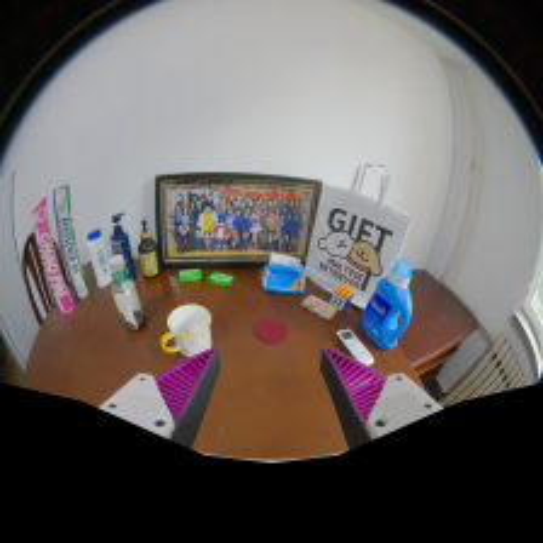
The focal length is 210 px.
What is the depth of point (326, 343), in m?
0.522
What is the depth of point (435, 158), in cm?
80.4
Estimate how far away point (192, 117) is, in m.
0.553
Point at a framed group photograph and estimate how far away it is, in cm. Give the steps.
Location: (238, 216)
Opposite edges: (238, 175), (238, 263)
Apparent size = 263 - 175 = 88 px
Real size ≈ 31.7 cm
Depth = focal length · real size / apparent size = 210 · 31.7 / 88 = 75.6 cm
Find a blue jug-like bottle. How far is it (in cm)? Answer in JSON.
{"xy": [386, 304], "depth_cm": 48.7}
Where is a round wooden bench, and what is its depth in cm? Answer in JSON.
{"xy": [267, 401], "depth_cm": 36.7}
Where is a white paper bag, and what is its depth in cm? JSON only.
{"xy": [359, 238], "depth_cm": 59.2}
